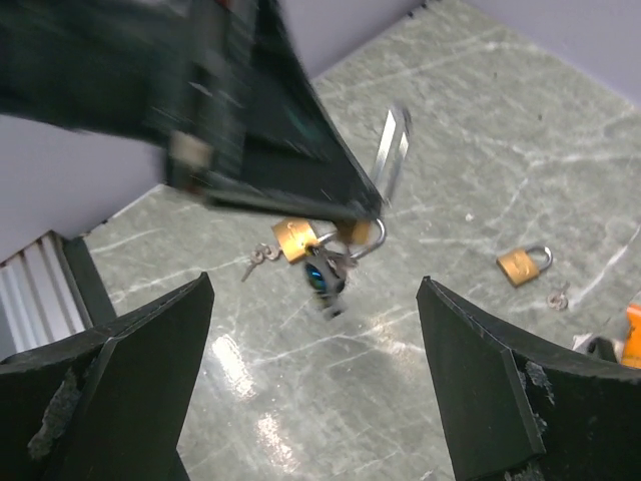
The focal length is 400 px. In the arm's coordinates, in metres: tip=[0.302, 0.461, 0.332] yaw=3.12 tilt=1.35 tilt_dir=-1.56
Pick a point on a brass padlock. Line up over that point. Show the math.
Brass padlock: pixel (519, 268)
Where the gripper would land: (377, 385)
Error right in the picture ≈ 0.165 m
Error up in the picture ≈ 0.118 m
Picture right, in the arm's axes = (cos(yaw), sin(yaw)) = (cos(3.12), sin(3.12)) = (-1.000, 0.022)
Picture up, in the arm's axes = (-sin(yaw), cos(yaw)) = (-0.022, -1.000)
Move = error right × picture right + error up × picture up = 0.165 × (-1.000, 0.022) + 0.118 × (-0.022, -1.000) = (-0.168, -0.114) m
Goal = tip + move = (0.302, 0.461) + (-0.168, -0.114) = (0.134, 0.347) m
Length of the move = √((-0.168)² + (-0.114)²) = 0.203 m
Already lined up (within 0.02 m)? 0.203 ≥ 0.02, so no
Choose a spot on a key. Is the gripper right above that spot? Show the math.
Key: pixel (256, 258)
Where the gripper would land: (377, 385)
Error right in the picture ≈ -0.145 m
Error up in the picture ≈ 0.156 m
Picture right, in the arm's axes = (cos(yaw), sin(yaw)) = (cos(3.12), sin(3.12)) = (-1.000, 0.022)
Picture up, in the arm's axes = (-sin(yaw), cos(yaw)) = (-0.022, -1.000)
Move = error right × picture right + error up × picture up = -0.145 × (-1.000, 0.022) + 0.156 × (-0.022, -1.000) = (0.142, -0.159) m
Goal = tip + move = (0.302, 0.461) + (0.142, -0.159) = (0.444, 0.302) m
Length of the move = √(0.142² + (-0.159)²) = 0.213 m
Lined up (within 0.02 m)? 0.213 ≥ 0.02, so no
